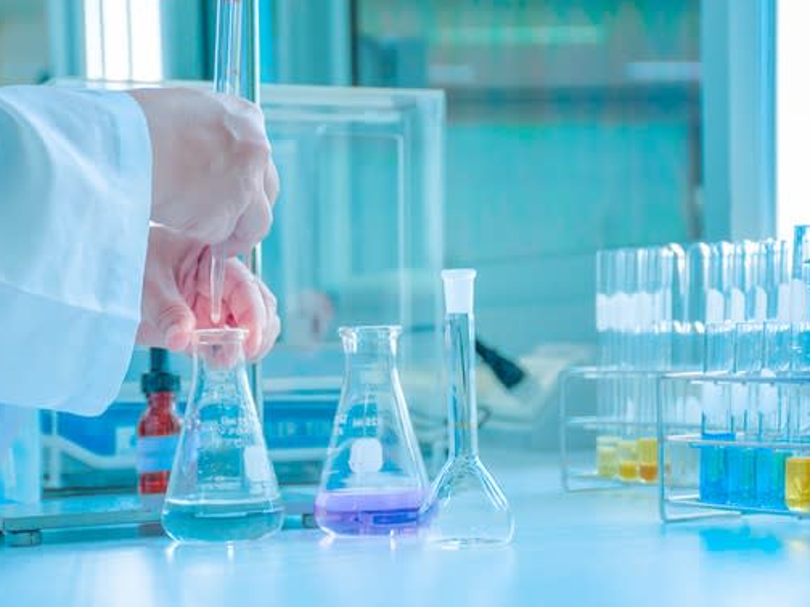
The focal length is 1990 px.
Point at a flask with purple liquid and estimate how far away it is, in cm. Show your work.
Position in the image: (372, 445)
Edges: (370, 533), (373, 326)
Size in the image = sqrt((373 - 370)^2 + (533 - 326)^2) = 207 px
True size ≈ 13.2 cm
Distance from the camera = focal length * true size / size in the image = 1990 * 13.2 / 207 = 126.9 cm
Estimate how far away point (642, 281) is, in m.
1.507
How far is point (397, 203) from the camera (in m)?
1.753
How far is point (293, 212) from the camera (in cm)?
174.1
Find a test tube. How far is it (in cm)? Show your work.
Position in the image: (715, 415)
Edges: (712, 501), (720, 321)
Size in the image = sqrt((720 - 712)^2 + (501 - 321)^2) = 180 px
True size ≈ 11.9 cm
Distance from the camera = focal length * true size / size in the image = 1990 * 11.9 / 180 = 131.6 cm
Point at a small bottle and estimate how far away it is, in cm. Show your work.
Position in the image: (158, 426)
Edges: (153, 493), (161, 349)
Size in the image = sqrt((161 - 153)^2 + (493 - 349)^2) = 144 px
True size ≈ 10.3 cm
Distance from the camera = focal length * true size / size in the image = 1990 * 10.3 / 144 = 142.3 cm
